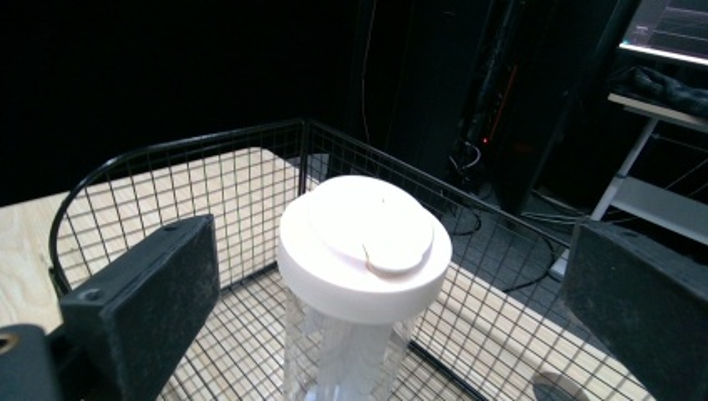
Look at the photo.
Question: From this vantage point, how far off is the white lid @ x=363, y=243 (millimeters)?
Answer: 154 mm or so.

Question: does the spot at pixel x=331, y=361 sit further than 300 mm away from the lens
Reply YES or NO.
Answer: NO

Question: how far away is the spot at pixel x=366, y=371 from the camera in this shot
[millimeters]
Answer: I'd say 182 mm.

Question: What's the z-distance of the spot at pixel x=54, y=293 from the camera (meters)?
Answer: 0.328 m.

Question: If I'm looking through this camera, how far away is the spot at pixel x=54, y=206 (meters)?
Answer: It's about 0.432 m away.

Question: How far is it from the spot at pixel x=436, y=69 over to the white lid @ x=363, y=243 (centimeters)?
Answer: About 148.5 cm.

